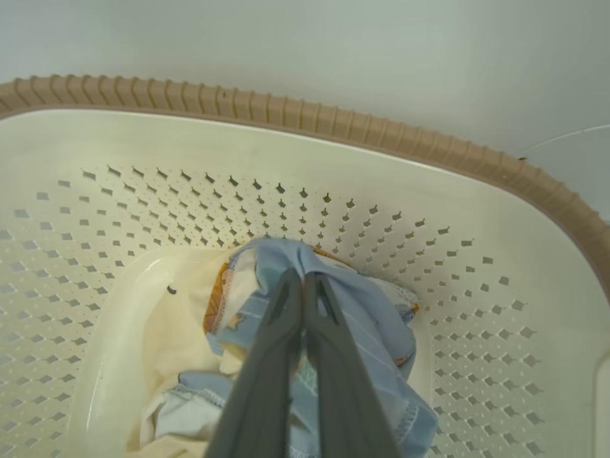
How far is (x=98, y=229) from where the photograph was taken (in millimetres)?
203

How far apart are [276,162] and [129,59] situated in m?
0.078

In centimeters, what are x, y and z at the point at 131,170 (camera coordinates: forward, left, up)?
(16.2, 9.1, 3.0)

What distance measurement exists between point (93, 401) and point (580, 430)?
0.930 feet

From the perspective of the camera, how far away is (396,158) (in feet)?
0.406

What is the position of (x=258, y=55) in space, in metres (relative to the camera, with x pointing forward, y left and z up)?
(0.126, 0.019, 0.072)

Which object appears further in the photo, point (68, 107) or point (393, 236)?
point (393, 236)

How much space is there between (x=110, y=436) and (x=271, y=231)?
0.589 ft

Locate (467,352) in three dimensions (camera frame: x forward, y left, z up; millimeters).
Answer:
(182, -95, -73)

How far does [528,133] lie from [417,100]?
68 millimetres

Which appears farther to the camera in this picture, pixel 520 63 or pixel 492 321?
pixel 492 321

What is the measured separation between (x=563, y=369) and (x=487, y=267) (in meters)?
0.051

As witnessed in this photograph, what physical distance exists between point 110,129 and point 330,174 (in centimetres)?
9.9

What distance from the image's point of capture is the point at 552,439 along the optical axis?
125 mm

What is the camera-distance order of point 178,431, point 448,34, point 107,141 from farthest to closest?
point 178,431, point 107,141, point 448,34

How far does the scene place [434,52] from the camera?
0.382 feet

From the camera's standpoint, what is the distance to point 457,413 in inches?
7.31

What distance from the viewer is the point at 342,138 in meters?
0.123

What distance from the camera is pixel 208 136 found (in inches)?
5.23

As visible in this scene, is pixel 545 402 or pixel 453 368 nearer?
pixel 545 402

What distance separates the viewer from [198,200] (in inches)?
7.36

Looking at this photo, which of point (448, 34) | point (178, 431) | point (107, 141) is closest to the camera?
point (448, 34)

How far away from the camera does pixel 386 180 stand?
137mm
